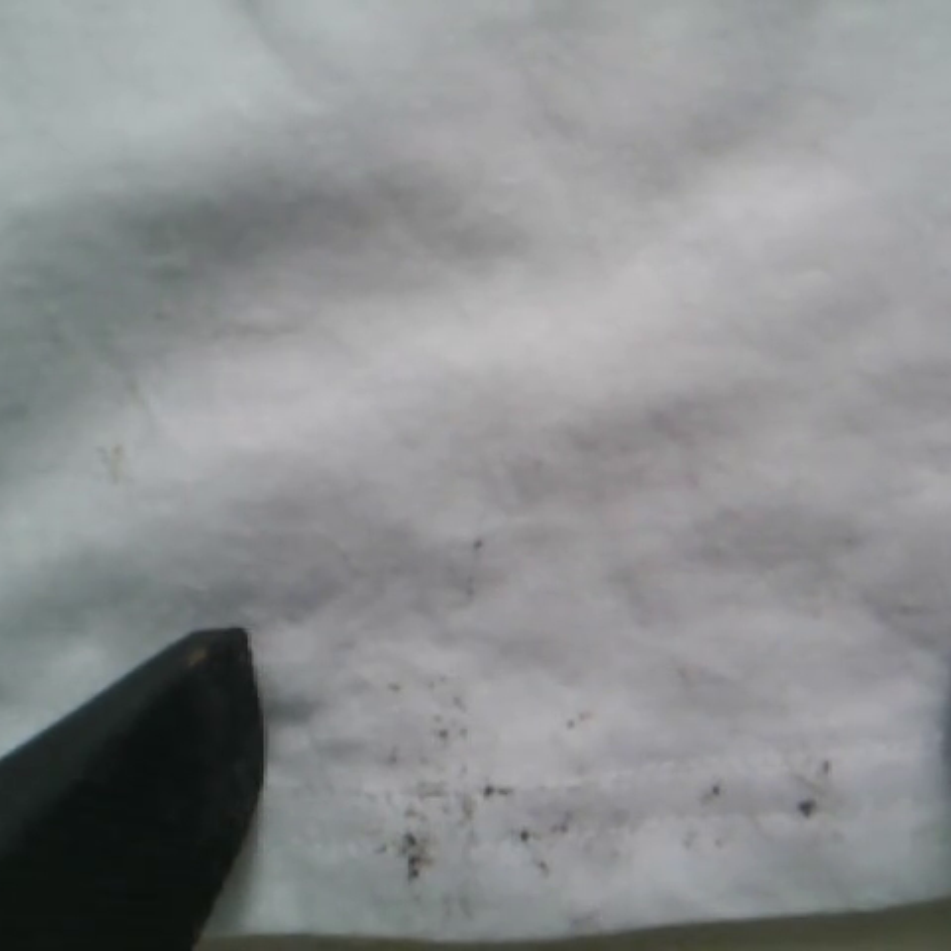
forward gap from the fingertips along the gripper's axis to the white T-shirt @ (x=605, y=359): 1.4 cm
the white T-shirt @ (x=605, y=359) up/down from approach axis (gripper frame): up: 3.8 cm
